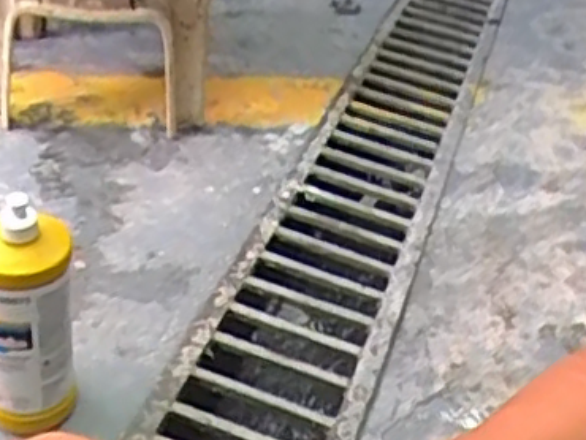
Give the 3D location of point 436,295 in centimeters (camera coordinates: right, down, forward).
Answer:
(16.7, 8.7, 105.2)

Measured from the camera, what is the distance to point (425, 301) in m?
1.042

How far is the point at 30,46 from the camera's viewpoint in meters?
1.338

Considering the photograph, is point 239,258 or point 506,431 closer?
point 506,431

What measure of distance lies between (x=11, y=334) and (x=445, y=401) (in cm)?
43.5

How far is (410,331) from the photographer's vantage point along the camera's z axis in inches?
39.45

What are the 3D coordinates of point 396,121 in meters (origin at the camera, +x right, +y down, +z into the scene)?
(0.154, -0.147, 1.330)

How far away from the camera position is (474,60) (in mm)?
1532

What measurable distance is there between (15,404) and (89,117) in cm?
55.1

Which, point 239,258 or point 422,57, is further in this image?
point 422,57

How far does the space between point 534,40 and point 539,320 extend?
701 mm

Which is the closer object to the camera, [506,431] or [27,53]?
[506,431]

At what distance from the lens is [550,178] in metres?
1.261

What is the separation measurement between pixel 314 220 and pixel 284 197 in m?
0.049

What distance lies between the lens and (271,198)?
1139 mm

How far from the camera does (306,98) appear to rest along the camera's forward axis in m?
1.352

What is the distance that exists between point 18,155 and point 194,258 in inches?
11.06

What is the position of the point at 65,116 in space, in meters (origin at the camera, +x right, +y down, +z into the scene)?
(-0.316, -0.144, 1.239)

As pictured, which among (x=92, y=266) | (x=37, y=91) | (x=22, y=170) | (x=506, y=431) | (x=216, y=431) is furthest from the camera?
(x=37, y=91)

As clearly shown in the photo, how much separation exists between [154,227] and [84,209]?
0.310 feet

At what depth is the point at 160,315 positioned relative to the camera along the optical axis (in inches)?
38.28

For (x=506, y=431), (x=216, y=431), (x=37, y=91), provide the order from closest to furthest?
(x=506, y=431) < (x=216, y=431) < (x=37, y=91)

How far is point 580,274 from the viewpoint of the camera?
1.097 meters
